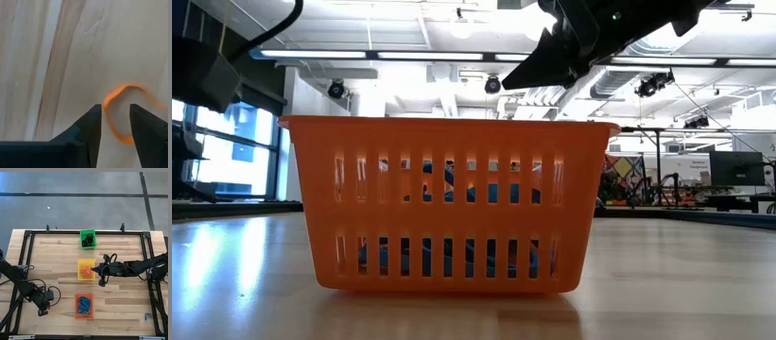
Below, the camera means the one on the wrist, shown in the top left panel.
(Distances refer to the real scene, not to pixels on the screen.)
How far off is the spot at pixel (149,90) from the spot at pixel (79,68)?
6.0 centimeters
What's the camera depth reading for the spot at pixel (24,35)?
10.4 centimeters
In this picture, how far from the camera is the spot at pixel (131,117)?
9.8 centimeters
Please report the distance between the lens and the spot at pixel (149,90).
12.1 centimeters
